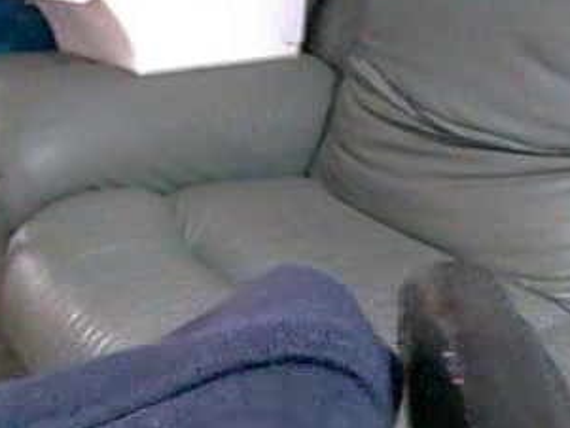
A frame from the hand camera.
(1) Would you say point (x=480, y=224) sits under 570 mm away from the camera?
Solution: No.
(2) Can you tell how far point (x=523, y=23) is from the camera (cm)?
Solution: 86.0 cm.
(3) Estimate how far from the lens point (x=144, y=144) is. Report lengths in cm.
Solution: 98.4 cm.
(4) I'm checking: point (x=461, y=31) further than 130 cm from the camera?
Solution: No.
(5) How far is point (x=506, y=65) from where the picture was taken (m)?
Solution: 0.874 m.
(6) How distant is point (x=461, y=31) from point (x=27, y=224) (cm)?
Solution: 56.6 cm.
